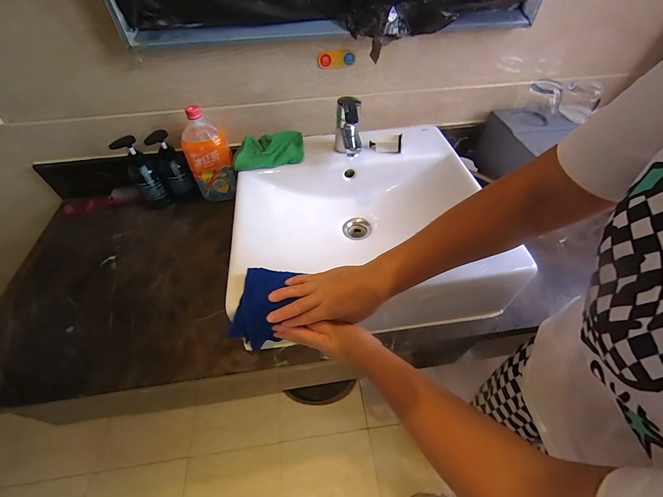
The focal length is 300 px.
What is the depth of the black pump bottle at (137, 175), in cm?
70.1
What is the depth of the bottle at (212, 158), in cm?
69.6
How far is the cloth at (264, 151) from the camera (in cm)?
63.7
